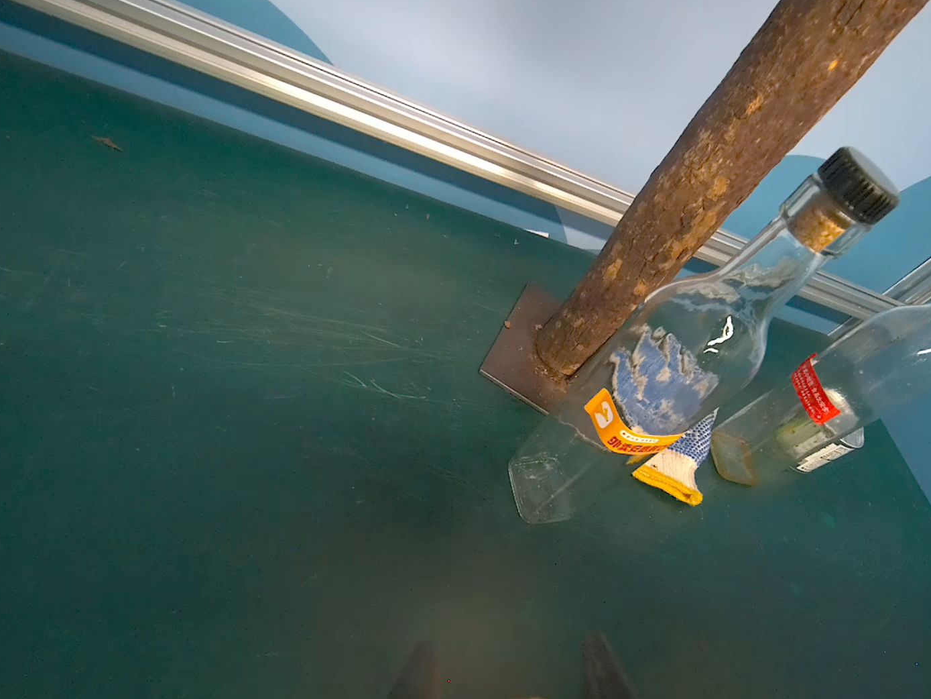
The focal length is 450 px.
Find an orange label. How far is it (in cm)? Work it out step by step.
Location: (625, 441)
Endpoints: (584, 406), (661, 450)
Apparent span = √((661 - 584)² + (450 - 406)²) = 89 px
True span ≈ 4.9 cm
Depth = focal length × true span / apparent span = 450 × 4.9 / 89 = 24.8 cm
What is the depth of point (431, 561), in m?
0.295
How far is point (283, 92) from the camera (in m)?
0.374
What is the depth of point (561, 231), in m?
0.539
